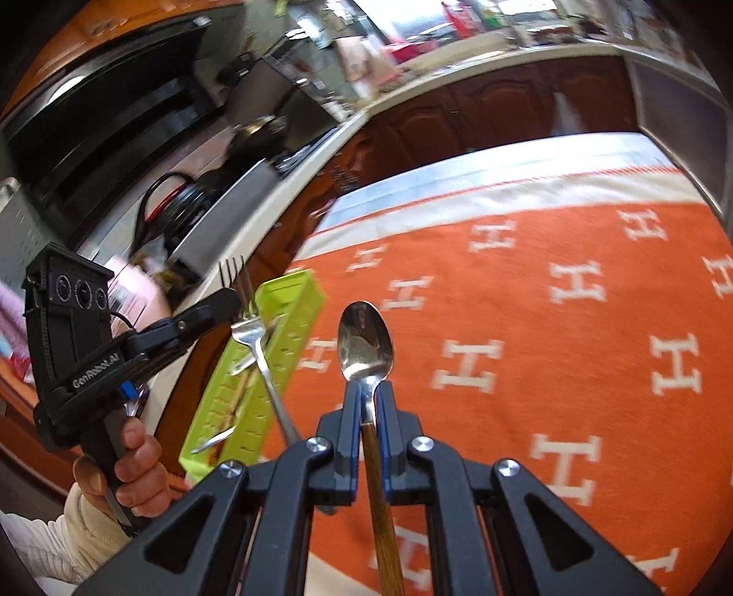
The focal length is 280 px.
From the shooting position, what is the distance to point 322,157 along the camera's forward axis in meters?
0.710

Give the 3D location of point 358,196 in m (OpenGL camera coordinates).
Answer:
(-0.018, 0.251, -0.557)

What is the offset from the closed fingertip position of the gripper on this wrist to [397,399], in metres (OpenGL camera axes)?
(0.024, -0.033, -0.096)

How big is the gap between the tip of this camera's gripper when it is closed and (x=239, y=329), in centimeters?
9.8

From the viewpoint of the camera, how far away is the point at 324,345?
12.60 inches

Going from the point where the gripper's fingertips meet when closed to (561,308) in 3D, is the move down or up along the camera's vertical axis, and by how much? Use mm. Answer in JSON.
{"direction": "up", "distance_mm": 42}

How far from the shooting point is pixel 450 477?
6.3 cm

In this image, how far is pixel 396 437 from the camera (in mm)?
84

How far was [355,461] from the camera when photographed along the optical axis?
0.246 feet

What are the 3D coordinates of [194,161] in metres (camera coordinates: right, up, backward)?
(-0.732, 0.653, -0.889)

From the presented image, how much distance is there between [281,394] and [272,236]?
413 millimetres

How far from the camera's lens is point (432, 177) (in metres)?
0.435

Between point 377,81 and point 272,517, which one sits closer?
point 272,517

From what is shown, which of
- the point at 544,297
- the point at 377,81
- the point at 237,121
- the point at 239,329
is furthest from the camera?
the point at 377,81

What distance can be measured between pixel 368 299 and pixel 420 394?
14.2 cm

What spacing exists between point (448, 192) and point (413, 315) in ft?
0.714

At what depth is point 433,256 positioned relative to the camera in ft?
1.001

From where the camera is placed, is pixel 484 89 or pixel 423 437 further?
pixel 484 89

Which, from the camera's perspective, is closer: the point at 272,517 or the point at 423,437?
the point at 272,517

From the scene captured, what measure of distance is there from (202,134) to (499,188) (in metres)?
1.246

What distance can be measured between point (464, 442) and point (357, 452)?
127 millimetres

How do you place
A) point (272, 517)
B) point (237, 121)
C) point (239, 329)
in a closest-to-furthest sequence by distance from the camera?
point (272, 517) → point (239, 329) → point (237, 121)

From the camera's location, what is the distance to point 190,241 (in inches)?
18.49

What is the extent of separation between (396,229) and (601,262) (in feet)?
0.898

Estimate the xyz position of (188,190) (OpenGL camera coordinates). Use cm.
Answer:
(-48.1, 33.5, -58.5)

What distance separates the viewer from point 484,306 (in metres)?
0.230

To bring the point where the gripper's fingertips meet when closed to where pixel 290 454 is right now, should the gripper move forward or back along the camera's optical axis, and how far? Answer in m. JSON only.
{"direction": "back", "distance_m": 0.056}
